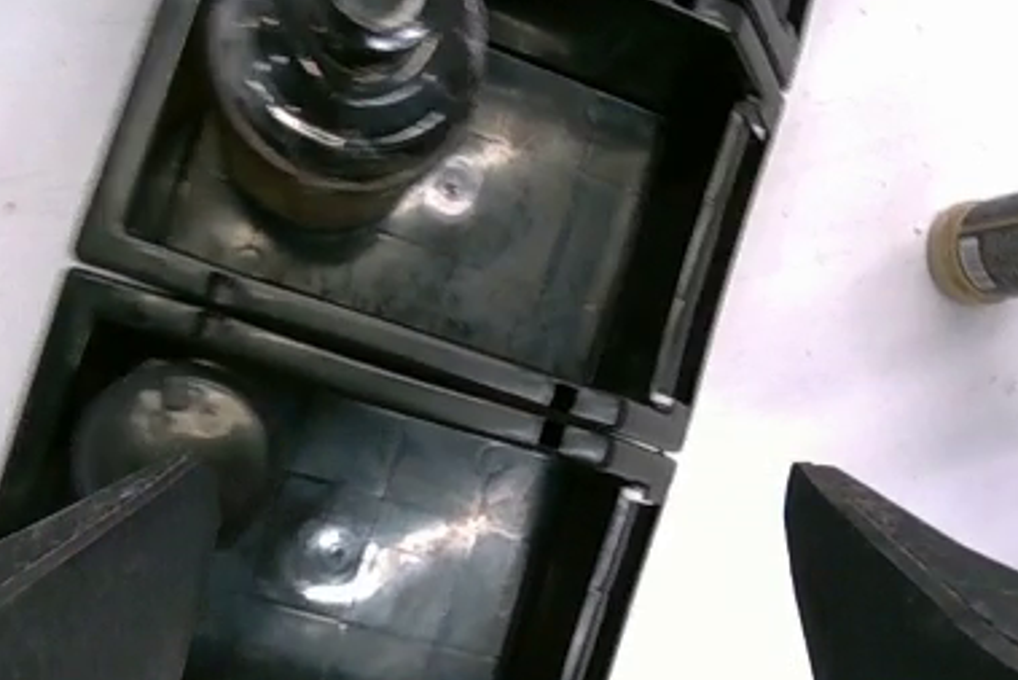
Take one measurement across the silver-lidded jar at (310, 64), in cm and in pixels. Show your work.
Actual size ≈ 5.8 cm
Opposite edges: (210, 64), (482, 64)
Size in pixels = 482 - 210 = 272 px
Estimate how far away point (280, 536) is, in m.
0.330
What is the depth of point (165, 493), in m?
0.130
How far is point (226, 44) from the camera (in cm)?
22.2
